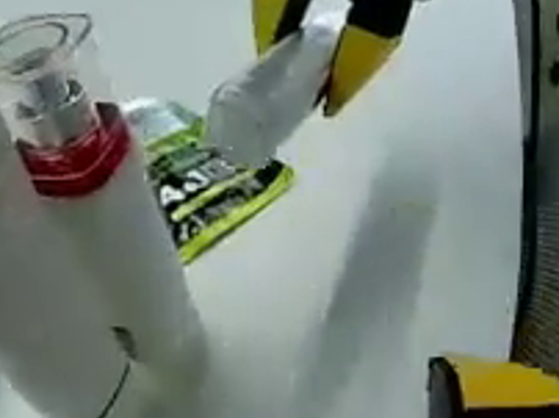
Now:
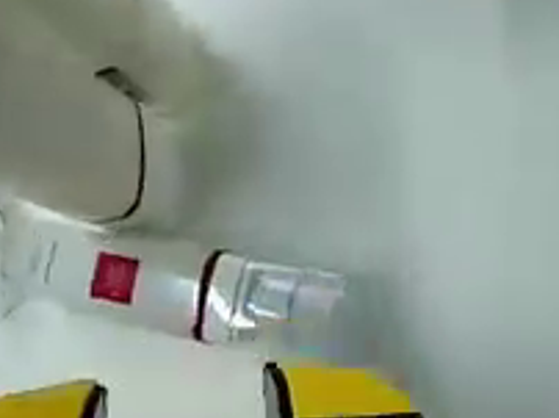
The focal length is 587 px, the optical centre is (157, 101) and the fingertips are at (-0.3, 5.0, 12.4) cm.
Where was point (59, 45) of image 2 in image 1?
[96, 300]
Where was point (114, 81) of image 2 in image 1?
[121, 337]
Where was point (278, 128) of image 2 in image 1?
out of view
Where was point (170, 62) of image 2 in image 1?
[167, 339]
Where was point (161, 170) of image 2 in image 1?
[123, 412]
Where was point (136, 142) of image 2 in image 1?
[115, 386]
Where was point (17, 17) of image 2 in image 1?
[77, 272]
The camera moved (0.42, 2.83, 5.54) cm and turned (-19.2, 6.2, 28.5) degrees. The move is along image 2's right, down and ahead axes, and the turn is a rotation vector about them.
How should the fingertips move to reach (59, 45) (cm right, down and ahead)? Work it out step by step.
In image 1: (96, 300)
Lens distortion: too large to triangulate
Depth by eye ≈ 16.5 cm
Right of the camera = (x − centre x) × depth / focal length = (59 − 157) × 16.5 / 587 = -2.8 cm
Down from the camera = (y − centre y) × depth / focal length = (45 − 101) × 16.5 / 587 = -1.6 cm
Offset = (right, down, depth) − fingertips = (-2.8, -1.6, 16.5) − (-0.3, 5.0, 12.4) = (-2.5, -6.6, 4.1) cm
Would closing now pinch that exact spot? no
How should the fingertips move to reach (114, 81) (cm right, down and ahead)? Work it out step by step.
In image 1: (121, 337)
Lens distortion: too large to triangulate
Depth by eye ≈ 19.8 cm
Right of the camera = (x − centre x) × depth / focal length = (114 − 157) × 19.8 / 587 = -1.5 cm
Down from the camera = (y − centre y) × depth / focal length = (81 − 101) × 19.8 / 587 = -0.7 cm
Offset = (right, down, depth) − fingertips = (-1.5, -0.7, 19.8) − (-0.3, 5.0, 12.4) = (-1.2, -5.7, 7.4) cm
Would closing now pinch that exact spot? no
